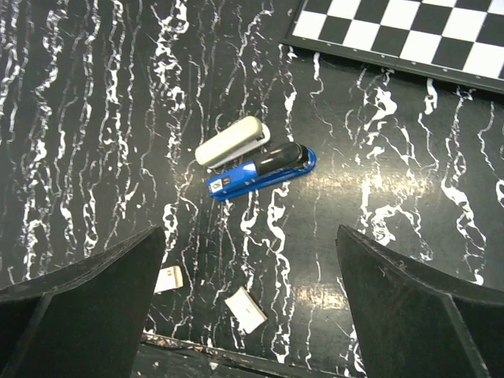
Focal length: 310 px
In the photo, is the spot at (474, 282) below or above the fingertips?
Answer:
below
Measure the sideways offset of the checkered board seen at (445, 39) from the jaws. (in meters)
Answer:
right: 0.230 m
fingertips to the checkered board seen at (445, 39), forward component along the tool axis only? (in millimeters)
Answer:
291 mm
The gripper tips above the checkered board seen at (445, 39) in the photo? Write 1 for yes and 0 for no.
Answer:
0
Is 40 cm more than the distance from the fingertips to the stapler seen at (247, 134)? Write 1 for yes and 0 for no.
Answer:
1
